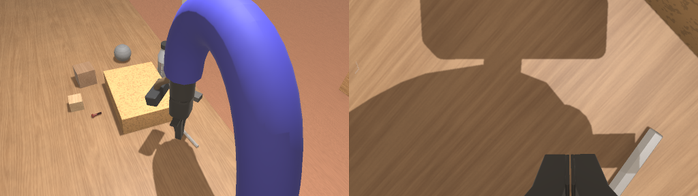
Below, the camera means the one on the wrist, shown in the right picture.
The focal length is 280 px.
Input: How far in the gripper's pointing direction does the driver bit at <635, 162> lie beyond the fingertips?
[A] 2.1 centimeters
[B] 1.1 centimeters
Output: A
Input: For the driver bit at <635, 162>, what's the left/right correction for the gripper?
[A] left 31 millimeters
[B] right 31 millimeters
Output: B
